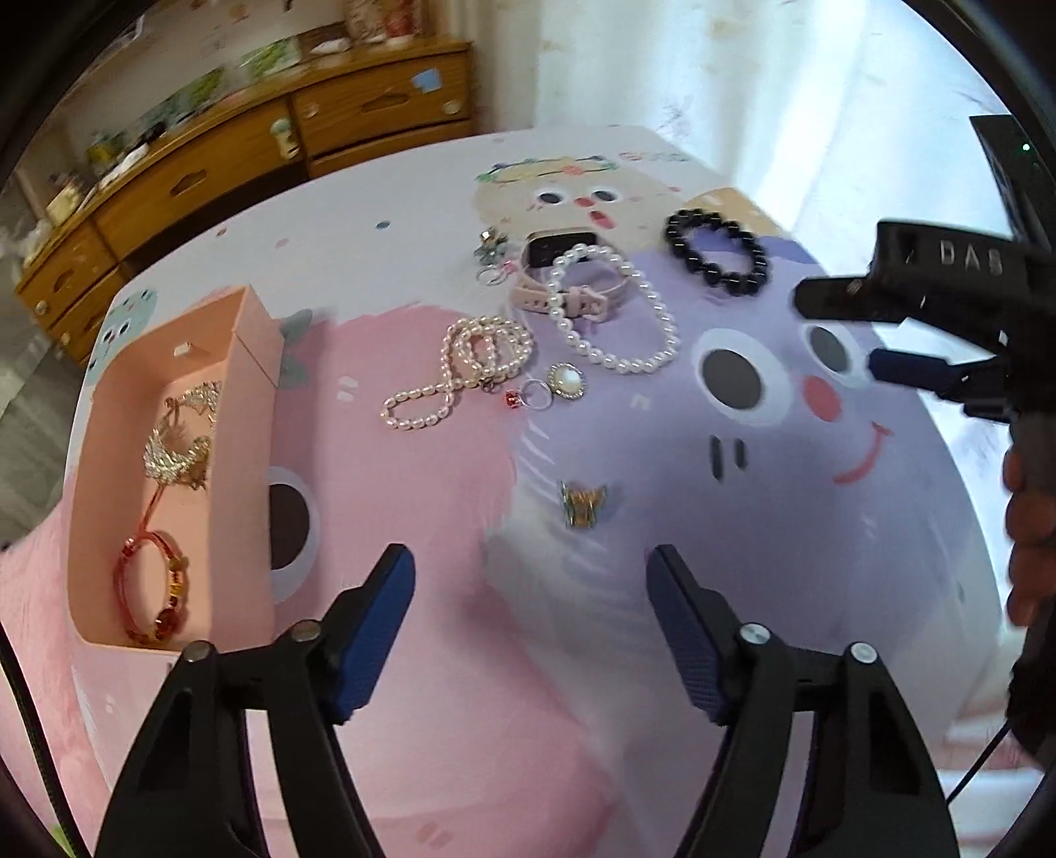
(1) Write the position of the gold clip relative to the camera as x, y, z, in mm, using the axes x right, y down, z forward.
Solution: (24, 24, 167)
